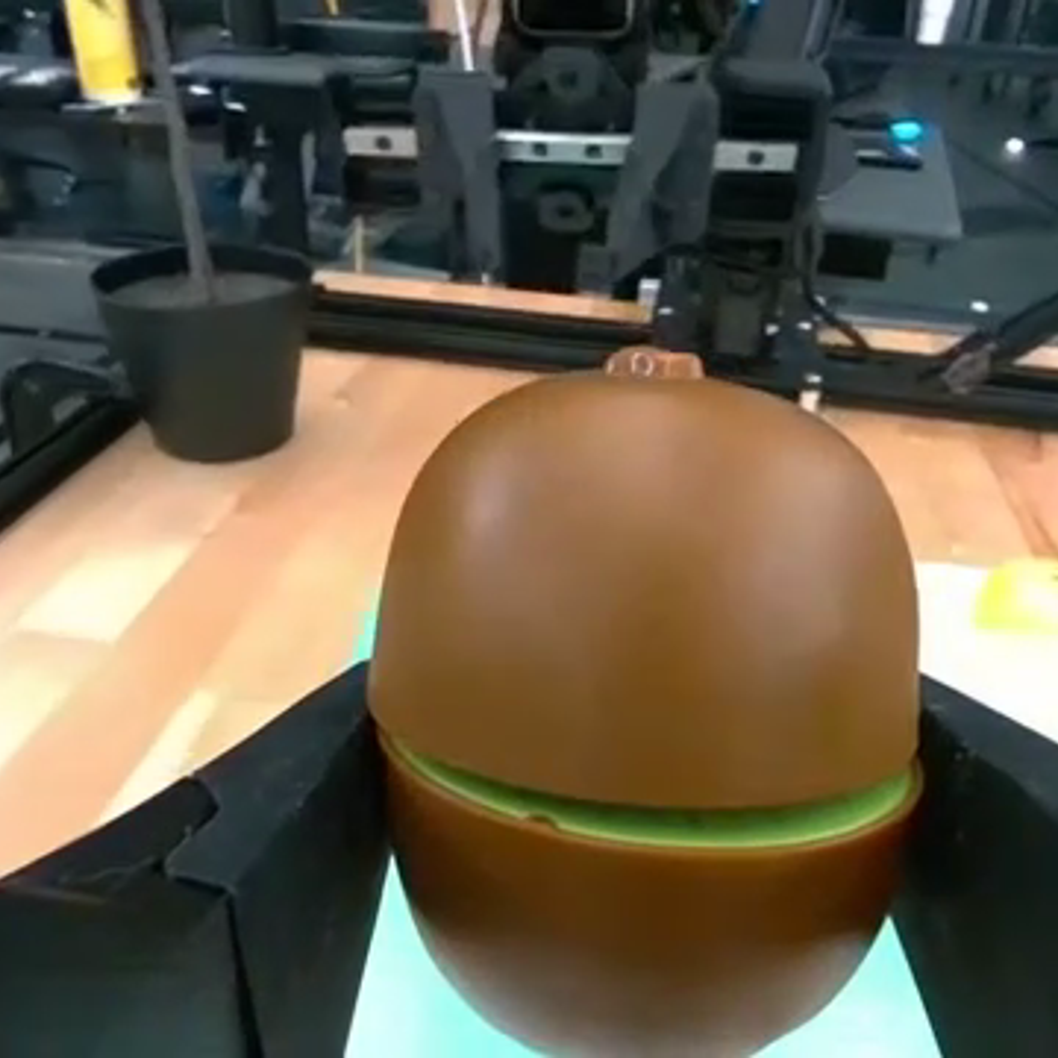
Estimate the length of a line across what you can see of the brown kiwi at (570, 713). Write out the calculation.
Physical size ≈ 4.7 cm
Endpoints: (374, 717), (918, 707)
Size in pixels = √((918 − 374)² + (717 − 707)²) = 544 px
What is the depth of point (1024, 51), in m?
3.060
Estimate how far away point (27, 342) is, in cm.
268.9
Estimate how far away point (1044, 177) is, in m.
3.226
